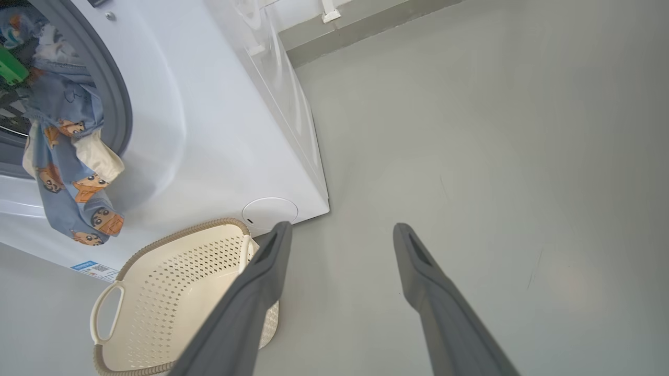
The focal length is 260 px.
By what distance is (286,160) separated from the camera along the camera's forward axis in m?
0.41

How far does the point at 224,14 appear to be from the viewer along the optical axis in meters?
0.28

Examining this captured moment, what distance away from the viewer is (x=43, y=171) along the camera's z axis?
335 mm

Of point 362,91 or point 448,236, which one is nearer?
point 448,236

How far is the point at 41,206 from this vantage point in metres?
0.39

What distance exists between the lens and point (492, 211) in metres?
0.44

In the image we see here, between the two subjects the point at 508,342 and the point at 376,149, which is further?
the point at 376,149

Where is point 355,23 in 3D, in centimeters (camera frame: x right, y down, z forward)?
(8.3, -60.7, 94.6)

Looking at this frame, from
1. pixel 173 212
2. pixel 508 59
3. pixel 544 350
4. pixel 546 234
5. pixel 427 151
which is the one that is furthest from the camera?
pixel 508 59

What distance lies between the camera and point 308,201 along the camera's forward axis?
19.47 inches

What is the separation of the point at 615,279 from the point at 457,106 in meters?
0.44

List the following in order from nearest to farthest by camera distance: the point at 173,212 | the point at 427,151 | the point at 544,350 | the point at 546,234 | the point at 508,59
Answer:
the point at 544,350, the point at 546,234, the point at 173,212, the point at 427,151, the point at 508,59

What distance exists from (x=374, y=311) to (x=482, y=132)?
0.42 m

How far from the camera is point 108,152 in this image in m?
0.34

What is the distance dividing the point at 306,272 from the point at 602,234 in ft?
1.55

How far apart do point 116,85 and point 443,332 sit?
0.40 m

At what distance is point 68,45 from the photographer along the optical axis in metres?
0.28

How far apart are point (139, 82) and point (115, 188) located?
0.21 m

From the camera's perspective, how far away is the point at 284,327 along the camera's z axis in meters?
0.45

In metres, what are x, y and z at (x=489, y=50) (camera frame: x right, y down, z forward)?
(0.434, -0.383, 0.707)

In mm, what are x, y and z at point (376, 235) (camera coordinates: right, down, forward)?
(82, 89, 489)

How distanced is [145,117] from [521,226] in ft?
1.88

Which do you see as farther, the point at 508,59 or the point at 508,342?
the point at 508,59
